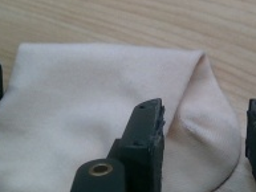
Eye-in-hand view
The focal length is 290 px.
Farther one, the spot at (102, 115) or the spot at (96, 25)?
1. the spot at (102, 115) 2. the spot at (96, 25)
2
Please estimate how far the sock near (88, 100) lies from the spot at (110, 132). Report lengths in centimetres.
1.9 cm
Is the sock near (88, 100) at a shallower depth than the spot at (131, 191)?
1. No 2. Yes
1
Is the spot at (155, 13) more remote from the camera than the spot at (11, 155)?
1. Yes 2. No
1
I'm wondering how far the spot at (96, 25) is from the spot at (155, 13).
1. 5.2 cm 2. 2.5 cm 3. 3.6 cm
3
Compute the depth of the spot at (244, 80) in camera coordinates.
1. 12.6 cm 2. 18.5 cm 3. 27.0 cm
1
